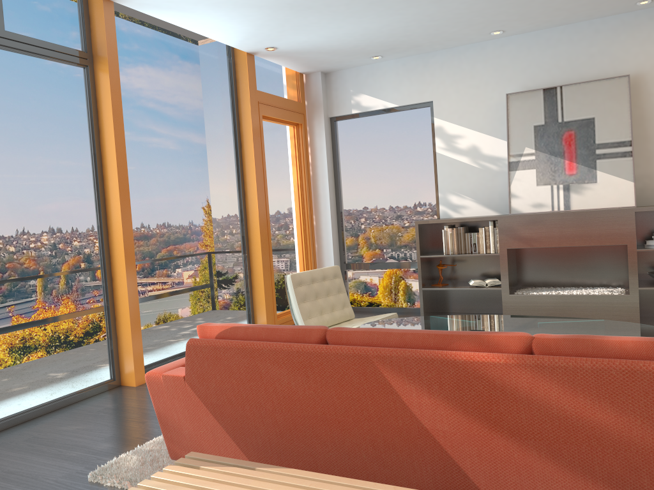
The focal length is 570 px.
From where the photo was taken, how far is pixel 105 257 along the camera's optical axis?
15.2 feet

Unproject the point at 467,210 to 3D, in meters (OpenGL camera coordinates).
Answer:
(1.66, 0.35, -6.67)

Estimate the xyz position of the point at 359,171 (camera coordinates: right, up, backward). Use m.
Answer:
(0.42, 0.89, -7.36)

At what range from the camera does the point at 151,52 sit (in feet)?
17.1

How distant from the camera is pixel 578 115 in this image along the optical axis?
19.3 ft

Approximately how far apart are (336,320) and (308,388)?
8.86 feet

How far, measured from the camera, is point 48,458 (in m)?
3.28

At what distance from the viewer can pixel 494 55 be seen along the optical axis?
641cm

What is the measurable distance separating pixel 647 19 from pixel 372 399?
5527 millimetres

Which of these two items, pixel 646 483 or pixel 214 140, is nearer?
pixel 646 483

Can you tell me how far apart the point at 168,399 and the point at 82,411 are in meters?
1.92

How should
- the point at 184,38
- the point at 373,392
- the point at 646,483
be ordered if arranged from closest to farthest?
the point at 646,483, the point at 373,392, the point at 184,38

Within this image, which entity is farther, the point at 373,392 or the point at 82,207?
the point at 82,207

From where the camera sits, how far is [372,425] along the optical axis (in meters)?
2.11

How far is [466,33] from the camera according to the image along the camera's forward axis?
6.11 m

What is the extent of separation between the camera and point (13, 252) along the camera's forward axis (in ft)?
13.0

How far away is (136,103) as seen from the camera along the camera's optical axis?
16.5 feet

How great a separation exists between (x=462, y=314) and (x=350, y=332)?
4.68 metres

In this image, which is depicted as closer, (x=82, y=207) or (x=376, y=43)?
(x=82, y=207)

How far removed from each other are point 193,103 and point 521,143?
3.49 metres

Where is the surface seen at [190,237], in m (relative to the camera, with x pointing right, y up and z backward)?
(-1.35, 0.03, -5.58)

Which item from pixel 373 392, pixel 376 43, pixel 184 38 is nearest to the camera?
pixel 373 392

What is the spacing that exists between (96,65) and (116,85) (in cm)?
23
